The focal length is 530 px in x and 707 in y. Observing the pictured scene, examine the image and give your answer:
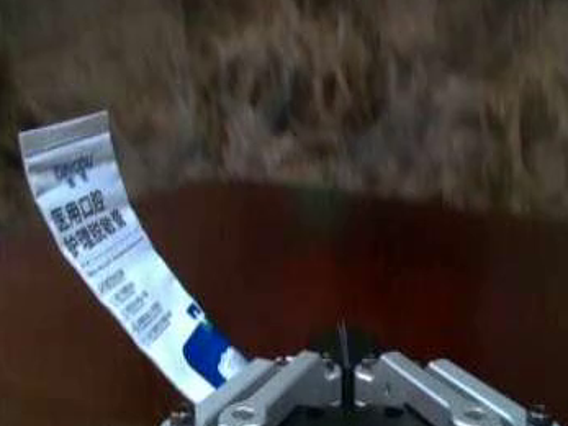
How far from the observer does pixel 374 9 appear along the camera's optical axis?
318 millimetres

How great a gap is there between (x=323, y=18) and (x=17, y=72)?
0.659 ft

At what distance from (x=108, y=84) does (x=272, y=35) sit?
11.7 cm

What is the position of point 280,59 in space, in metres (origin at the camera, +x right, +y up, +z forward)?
(-0.002, 0.078, 0.362)

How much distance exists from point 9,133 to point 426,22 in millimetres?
288

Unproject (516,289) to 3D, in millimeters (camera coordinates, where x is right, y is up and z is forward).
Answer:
(190, -47, 429)

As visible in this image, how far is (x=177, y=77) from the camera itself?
0.381m

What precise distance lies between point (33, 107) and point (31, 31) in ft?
0.150

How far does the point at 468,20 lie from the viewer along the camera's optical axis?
30.1 centimetres

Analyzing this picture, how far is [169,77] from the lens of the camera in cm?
38.0

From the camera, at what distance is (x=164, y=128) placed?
404 mm

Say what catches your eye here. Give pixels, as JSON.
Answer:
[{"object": "white-and-blue packet", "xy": [121, 261]}]

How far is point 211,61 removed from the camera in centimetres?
37.5

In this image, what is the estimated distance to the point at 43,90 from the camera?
36.5cm

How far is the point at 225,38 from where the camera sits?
0.363 metres
